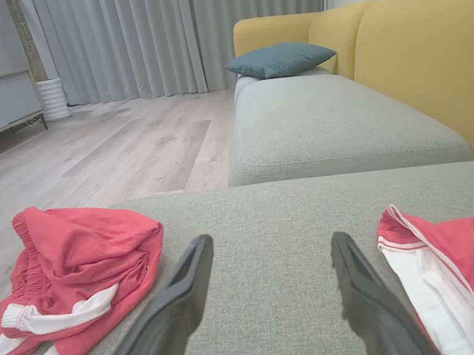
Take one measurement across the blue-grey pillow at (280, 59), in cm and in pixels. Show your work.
Physical span ≈ 65.1 cm
Edge pixels: (225, 66), (336, 53)
Apparent span = sqrt((336 - 225)^2 + (66 - 53)^2) = 112 px
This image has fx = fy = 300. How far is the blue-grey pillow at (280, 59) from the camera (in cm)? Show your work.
Depth = focal length * physical span / apparent span = 300 * 65.1 / 112 = 174.4 cm
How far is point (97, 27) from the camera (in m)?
3.147
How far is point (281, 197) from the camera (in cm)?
42.9
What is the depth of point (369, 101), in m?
0.946
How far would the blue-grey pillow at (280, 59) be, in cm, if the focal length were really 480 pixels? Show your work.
Depth = focal length * physical span / apparent span = 480 * 65.1 / 112 = 279.0 cm
